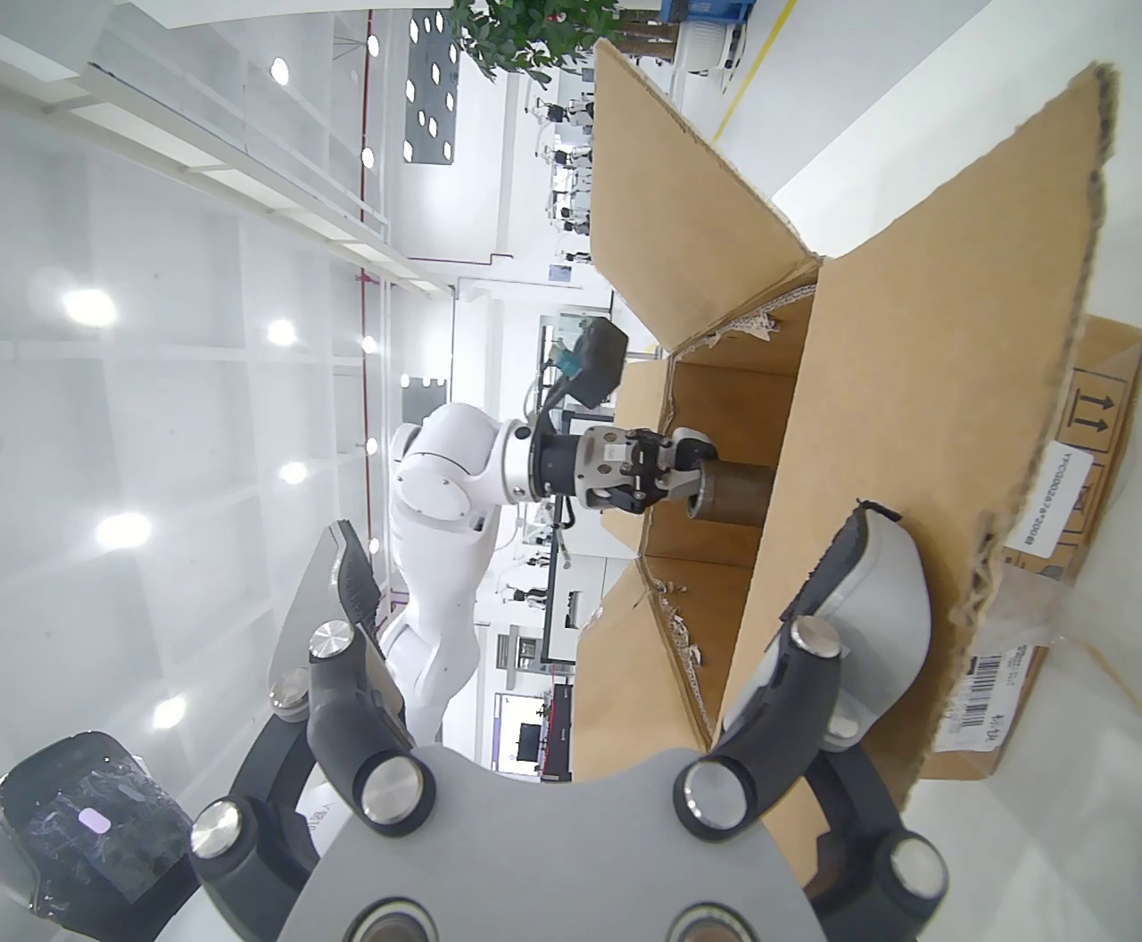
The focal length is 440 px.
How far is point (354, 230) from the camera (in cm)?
381.5
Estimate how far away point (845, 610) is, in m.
0.079
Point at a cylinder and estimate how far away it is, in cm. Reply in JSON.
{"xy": [726, 497], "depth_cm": 34.7}
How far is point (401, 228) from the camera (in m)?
4.867
